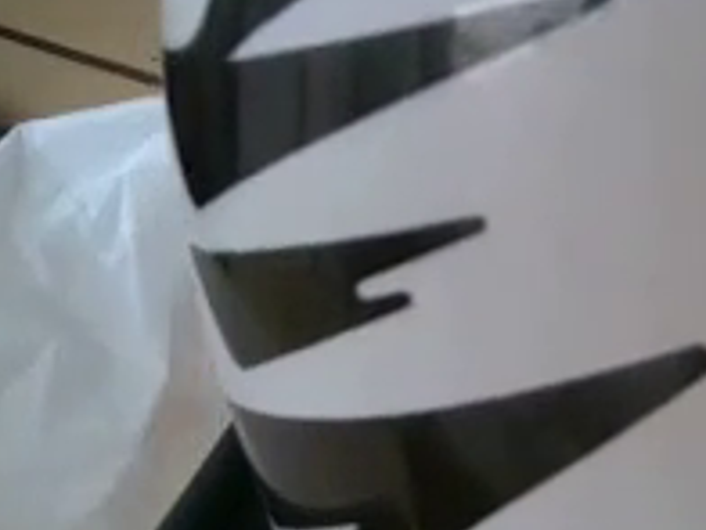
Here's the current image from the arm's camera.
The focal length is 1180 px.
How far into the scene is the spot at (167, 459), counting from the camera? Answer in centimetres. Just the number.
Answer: 15.3
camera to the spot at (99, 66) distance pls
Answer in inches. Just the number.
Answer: 17.6
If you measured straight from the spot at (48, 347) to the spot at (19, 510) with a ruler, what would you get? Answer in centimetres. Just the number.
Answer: 2.0
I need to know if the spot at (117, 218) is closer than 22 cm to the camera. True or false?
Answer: True.
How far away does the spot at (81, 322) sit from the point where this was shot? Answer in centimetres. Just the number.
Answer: 14.0
